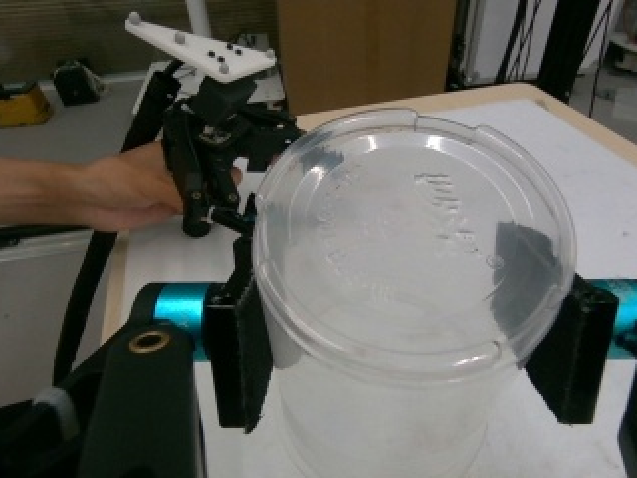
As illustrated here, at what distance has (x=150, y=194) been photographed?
32.0cm

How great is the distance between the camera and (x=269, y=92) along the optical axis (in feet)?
6.439

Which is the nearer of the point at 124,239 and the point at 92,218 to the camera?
the point at 92,218

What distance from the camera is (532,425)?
23.8 centimetres

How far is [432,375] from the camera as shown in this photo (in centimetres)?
6.4

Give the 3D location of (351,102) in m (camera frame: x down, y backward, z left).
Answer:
(-0.608, -1.922, -0.149)

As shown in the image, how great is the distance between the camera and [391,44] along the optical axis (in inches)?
70.47

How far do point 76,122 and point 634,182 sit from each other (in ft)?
7.414

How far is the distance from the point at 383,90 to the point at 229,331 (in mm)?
1984

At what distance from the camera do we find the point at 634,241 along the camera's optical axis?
1.132 ft

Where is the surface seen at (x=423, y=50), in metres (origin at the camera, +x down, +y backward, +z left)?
(-0.812, -1.835, -0.453)

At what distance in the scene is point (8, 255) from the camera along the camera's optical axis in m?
1.419

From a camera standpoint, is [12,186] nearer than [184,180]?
No

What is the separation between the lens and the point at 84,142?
6.297 feet

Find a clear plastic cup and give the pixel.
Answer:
(411,289)

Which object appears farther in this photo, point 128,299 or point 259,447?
point 128,299

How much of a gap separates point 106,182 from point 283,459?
225mm

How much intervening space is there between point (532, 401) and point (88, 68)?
8.427 ft
